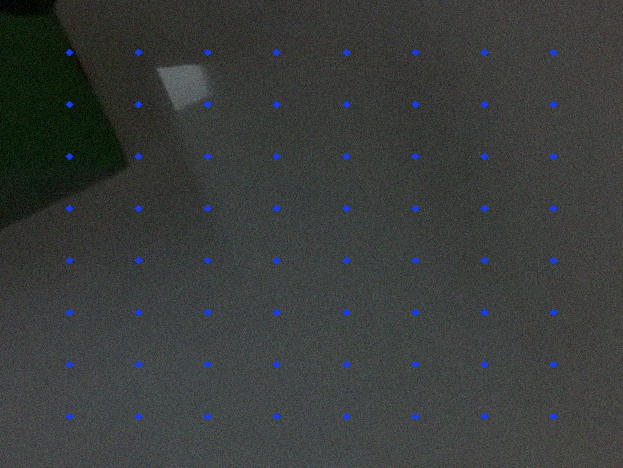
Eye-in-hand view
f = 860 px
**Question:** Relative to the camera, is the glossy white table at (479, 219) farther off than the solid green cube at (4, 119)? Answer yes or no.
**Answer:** yes

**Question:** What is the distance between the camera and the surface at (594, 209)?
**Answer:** 0.147 meters

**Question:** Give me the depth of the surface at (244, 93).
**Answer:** 0.153 meters

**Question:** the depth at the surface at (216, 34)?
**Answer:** 0.153 meters

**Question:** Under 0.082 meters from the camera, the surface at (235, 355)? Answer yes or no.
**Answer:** no

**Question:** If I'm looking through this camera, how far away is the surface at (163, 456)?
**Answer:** 0.164 meters

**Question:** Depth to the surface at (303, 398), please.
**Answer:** 0.159 meters

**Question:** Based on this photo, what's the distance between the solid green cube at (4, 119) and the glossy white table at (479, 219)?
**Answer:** 0.079 meters

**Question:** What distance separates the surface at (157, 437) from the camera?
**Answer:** 0.163 meters

